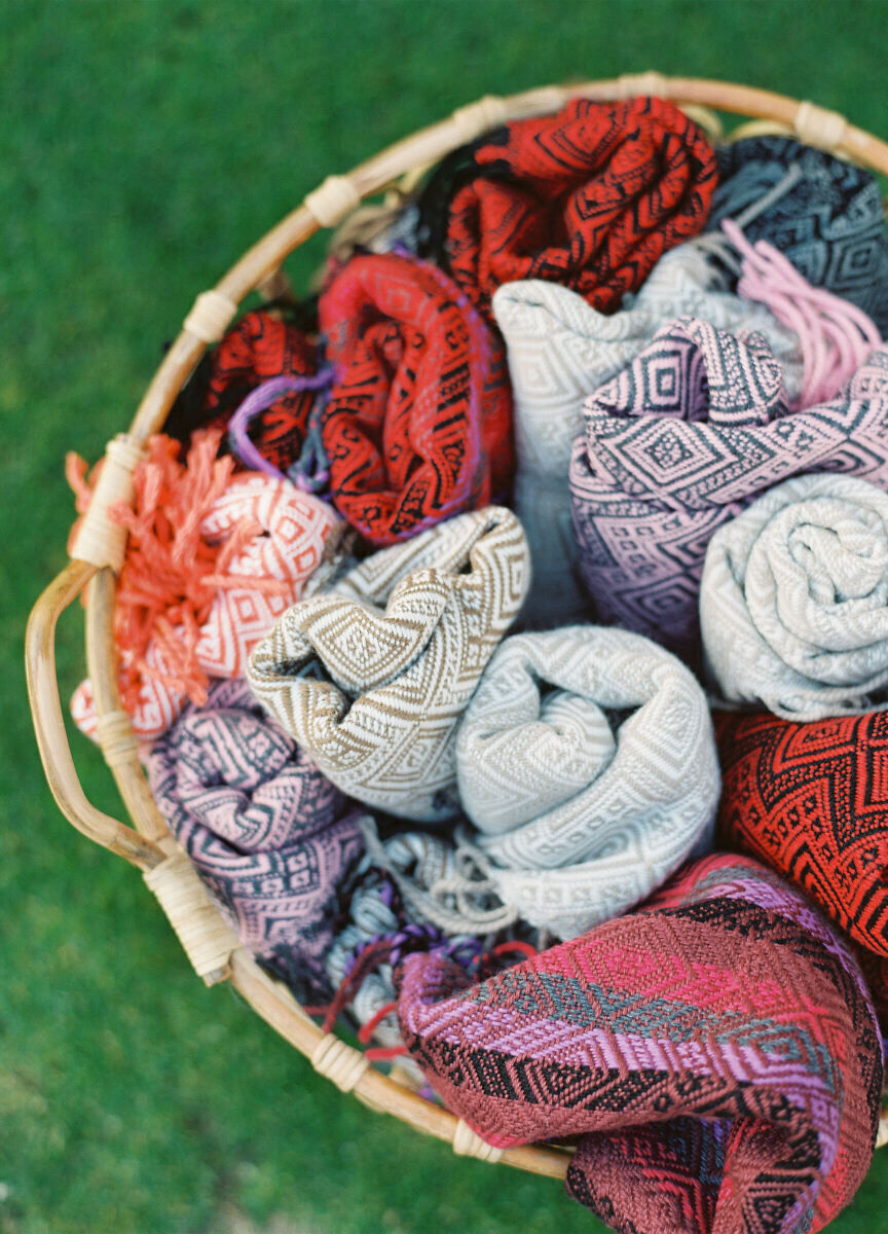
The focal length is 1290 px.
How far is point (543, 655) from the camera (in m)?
0.59
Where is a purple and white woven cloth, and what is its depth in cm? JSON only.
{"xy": [260, 829], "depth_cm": 60.6}
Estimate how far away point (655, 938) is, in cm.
53.6
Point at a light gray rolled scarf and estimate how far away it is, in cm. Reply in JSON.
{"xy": [575, 370], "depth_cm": 61.0}
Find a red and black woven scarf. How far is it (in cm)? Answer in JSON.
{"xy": [572, 200], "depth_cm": 63.2}
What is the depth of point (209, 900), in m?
0.61
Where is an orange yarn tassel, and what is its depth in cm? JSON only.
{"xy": [172, 559], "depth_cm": 62.4}
